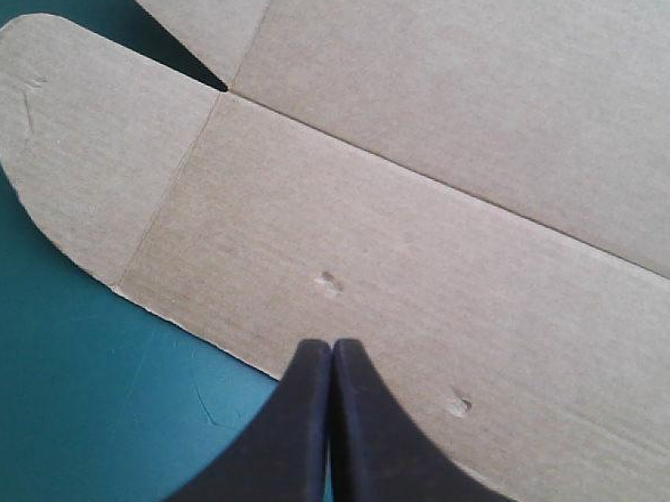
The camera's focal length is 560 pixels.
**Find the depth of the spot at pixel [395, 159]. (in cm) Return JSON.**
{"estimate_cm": 25.1}

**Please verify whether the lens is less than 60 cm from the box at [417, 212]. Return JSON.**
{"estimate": true}

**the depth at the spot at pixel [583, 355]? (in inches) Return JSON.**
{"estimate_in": 9.1}

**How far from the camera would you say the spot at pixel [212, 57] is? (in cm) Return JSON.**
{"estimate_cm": 25.8}

